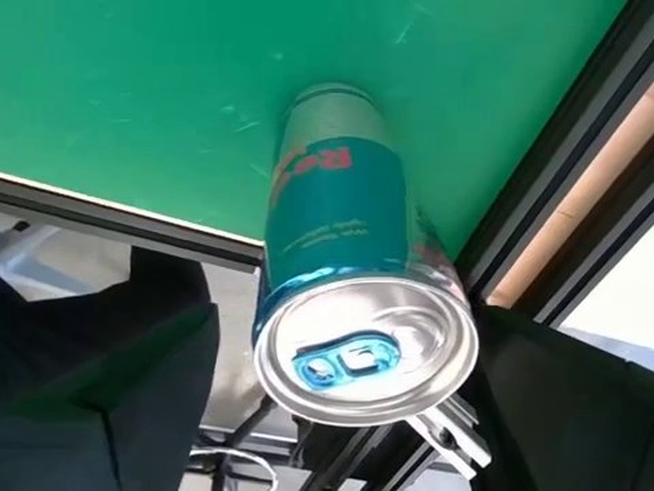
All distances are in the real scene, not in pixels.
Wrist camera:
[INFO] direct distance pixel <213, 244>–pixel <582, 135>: 156 millimetres.
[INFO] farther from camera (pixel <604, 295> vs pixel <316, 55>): Pixel <604, 295>.
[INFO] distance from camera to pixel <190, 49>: 155 millimetres.
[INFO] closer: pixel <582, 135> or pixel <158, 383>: Pixel <158, 383>.
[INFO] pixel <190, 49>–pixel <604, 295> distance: 204 millimetres.
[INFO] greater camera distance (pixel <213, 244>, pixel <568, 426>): Pixel <213, 244>.
